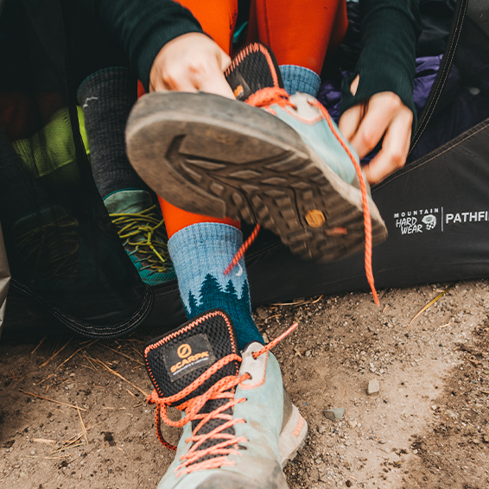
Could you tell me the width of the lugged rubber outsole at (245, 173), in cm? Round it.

9 cm

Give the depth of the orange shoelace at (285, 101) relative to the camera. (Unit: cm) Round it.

53 cm

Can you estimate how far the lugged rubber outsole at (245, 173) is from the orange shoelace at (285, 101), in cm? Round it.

9 cm

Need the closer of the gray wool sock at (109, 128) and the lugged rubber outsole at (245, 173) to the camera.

The lugged rubber outsole

